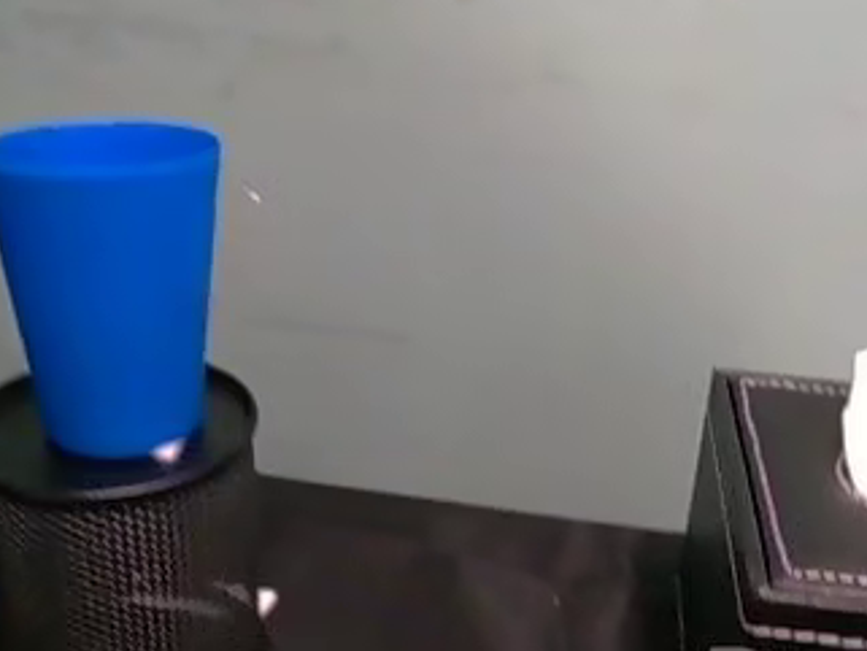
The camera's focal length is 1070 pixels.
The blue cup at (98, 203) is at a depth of 252 millimetres.
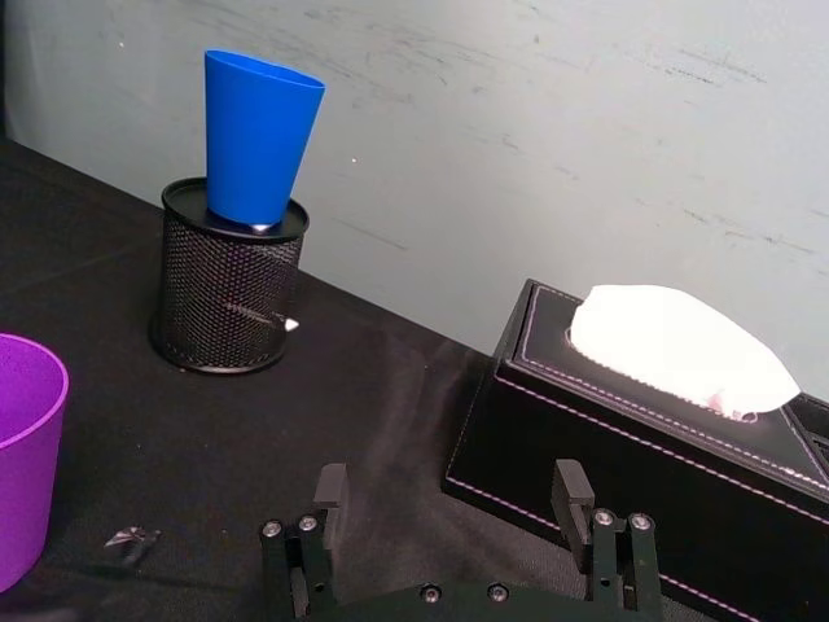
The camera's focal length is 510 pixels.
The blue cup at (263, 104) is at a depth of 252 millimetres.
